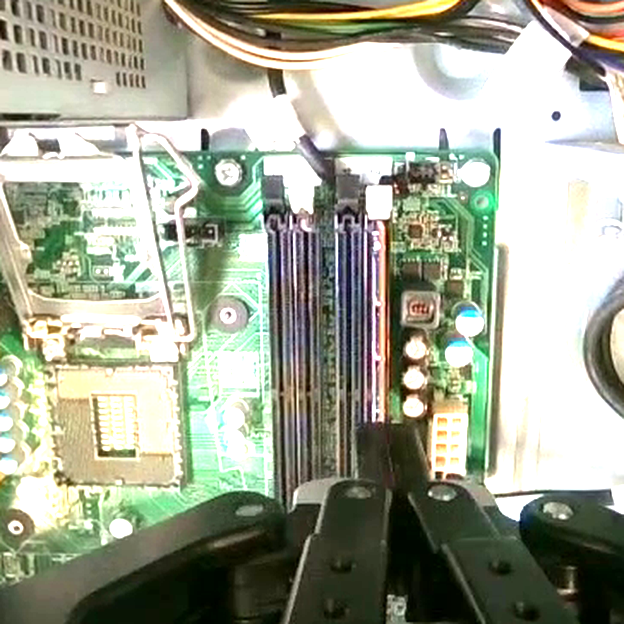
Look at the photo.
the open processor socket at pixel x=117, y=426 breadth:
3.9cm.
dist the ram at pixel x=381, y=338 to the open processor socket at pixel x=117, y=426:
9.1cm.
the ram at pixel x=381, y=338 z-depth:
19.5cm.
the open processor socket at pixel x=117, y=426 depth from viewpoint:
21.6cm.
